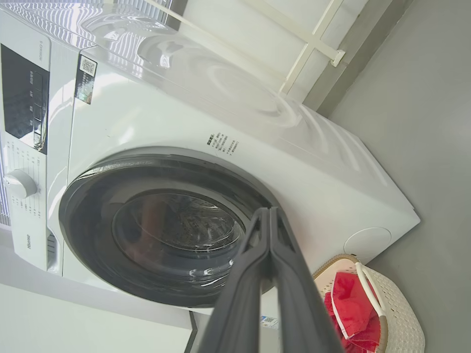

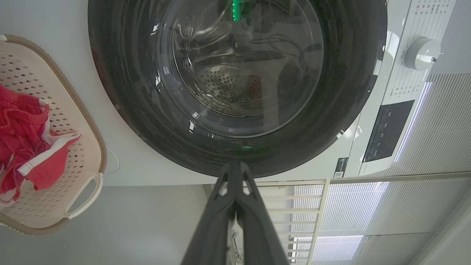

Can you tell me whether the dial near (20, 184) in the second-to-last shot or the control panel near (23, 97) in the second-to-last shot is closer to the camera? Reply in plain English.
The control panel is nearer.
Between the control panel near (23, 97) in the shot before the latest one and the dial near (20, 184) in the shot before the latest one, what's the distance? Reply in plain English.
Roughly 17.2 cm in a straight line.
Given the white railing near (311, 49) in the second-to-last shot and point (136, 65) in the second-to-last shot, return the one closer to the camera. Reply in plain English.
It looks like point (136, 65) in the second-to-last shot is nearer.
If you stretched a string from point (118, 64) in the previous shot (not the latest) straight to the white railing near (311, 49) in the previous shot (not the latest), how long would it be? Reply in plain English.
I'd say 103.8 cm.
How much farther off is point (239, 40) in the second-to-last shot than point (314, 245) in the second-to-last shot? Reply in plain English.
My estimate is 69.4 cm.
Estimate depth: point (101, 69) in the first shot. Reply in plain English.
36.6 cm.
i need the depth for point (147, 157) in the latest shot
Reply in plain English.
Close to 48.3 cm.
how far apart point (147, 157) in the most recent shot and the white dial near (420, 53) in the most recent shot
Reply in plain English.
About 59.9 cm, straight-line.
